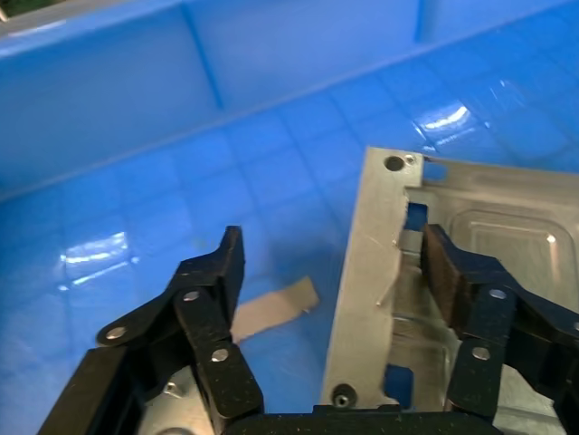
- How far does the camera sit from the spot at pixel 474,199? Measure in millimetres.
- The camera is 192 mm from the spot at pixel 474,199.
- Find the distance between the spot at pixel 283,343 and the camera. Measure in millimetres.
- Looks like 181 mm.
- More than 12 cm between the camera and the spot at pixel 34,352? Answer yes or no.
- yes
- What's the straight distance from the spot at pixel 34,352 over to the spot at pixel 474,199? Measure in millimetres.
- About 230 mm apart.
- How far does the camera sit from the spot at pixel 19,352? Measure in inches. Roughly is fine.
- That's 8 in.
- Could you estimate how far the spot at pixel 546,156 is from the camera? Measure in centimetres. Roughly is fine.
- 22 cm from the camera.
